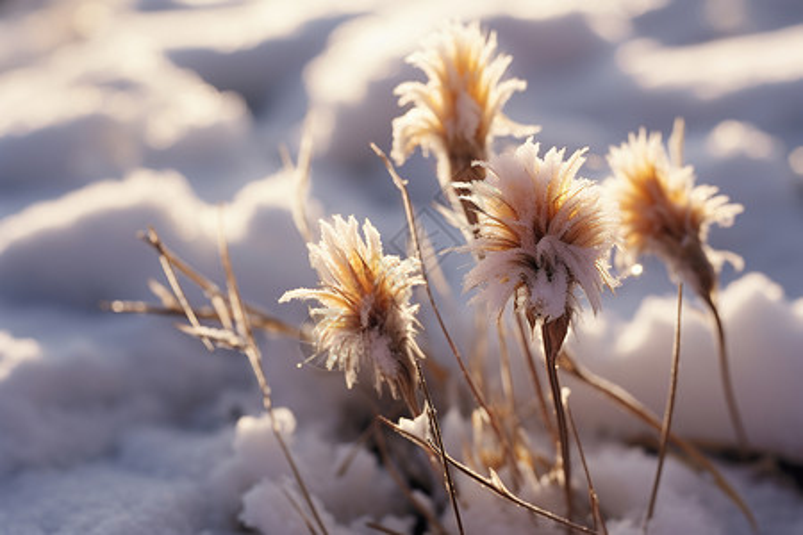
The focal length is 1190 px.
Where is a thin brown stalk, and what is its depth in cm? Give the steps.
Pixel: (425, 279)
Opposite edges: (372, 143), (500, 436)
Apparent size = √((500 − 372)² + (436 − 143)²) = 320 px
Physical size ≈ 5.4 cm
Depth = focal length × physical size / apparent size = 1190 × 5.4 / 320 = 20.1 cm
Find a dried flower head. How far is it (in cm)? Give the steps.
Pixel: (457, 102)
Opposite edges: (441, 182), (475, 24)
Apparent size = √((475 − 441)² + (182 − 24)²) = 162 px
Physical size ≈ 3.0 cm
Depth = focal length × physical size / apparent size = 1190 × 3.0 / 162 = 22.0 cm
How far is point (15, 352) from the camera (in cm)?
29.0
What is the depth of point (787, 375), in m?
0.271
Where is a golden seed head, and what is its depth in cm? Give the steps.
Pixel: (539, 234)
Opposite edges: (529, 141), (550, 320)
Apparent size = √((550 − 529)² + (320 − 141)²) = 180 px
Physical size ≈ 2.8 cm
Depth = focal length × physical size / apparent size = 1190 × 2.8 / 180 = 18.5 cm
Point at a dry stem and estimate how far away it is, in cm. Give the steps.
Pixel: (657, 425)
Opposite edges: (562, 352), (757, 525)
Apparent size = √((757 − 562)² + (525 − 352)²) = 261 px
Physical size ≈ 5.1 cm
Depth = focal length × physical size / apparent size = 1190 × 5.1 / 261 = 23.3 cm
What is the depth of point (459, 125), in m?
0.219
